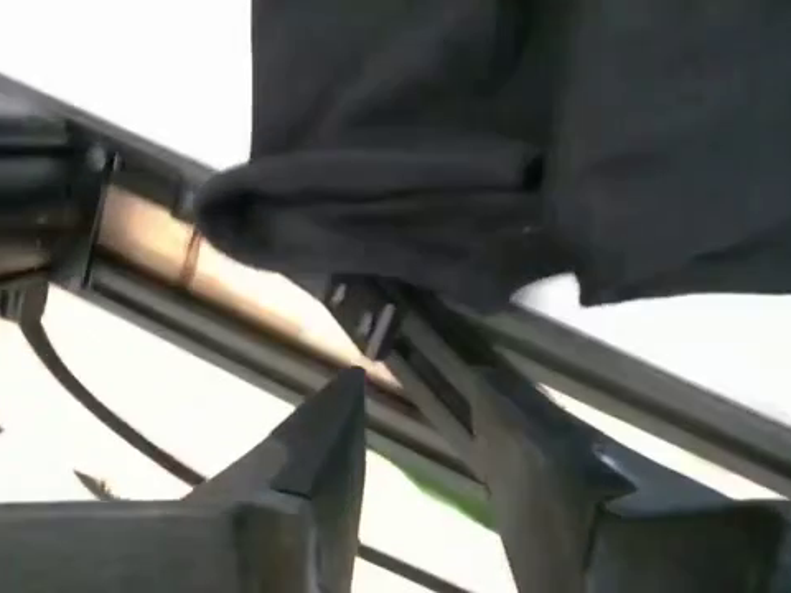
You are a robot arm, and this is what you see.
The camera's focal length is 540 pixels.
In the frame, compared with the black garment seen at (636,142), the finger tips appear lower.
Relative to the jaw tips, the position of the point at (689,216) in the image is higher.
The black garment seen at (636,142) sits 5.1 in from the gripper's fingertips.
